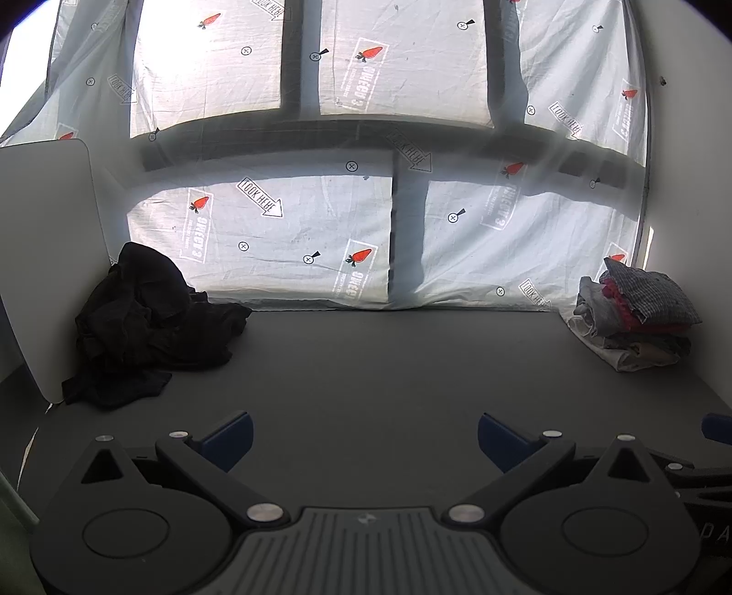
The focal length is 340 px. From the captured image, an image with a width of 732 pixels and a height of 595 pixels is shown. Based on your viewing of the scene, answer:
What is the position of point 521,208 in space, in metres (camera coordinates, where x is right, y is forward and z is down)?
(0.433, 0.827, -0.349)

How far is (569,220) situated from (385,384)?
0.744 m

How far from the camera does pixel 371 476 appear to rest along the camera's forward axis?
44.4 centimetres

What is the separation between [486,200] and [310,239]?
1.576ft

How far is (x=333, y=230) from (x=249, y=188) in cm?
25.4

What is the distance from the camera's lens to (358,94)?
0.697 m

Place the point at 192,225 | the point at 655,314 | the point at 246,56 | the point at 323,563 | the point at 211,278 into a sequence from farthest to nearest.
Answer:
the point at 211,278 → the point at 192,225 → the point at 246,56 → the point at 655,314 → the point at 323,563

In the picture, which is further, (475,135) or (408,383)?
(475,135)

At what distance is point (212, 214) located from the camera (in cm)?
82.9

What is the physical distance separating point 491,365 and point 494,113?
0.644 metres

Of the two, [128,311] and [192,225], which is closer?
[128,311]

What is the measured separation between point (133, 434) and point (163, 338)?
0.293m

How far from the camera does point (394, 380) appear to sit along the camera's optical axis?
0.653 meters

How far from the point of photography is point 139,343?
0.637 m

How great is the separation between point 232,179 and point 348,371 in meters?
0.581

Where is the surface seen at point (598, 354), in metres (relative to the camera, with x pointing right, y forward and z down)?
(0.601, 0.728, 0.051)

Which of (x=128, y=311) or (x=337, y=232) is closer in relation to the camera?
(x=128, y=311)

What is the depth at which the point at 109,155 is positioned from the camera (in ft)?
2.104

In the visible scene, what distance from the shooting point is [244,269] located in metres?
0.924

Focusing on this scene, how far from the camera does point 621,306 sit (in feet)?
2.118

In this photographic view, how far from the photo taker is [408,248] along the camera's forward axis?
880mm

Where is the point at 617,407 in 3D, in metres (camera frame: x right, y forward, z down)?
(0.521, 0.550, 0.149)

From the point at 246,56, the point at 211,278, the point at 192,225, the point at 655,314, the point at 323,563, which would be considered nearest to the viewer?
the point at 323,563
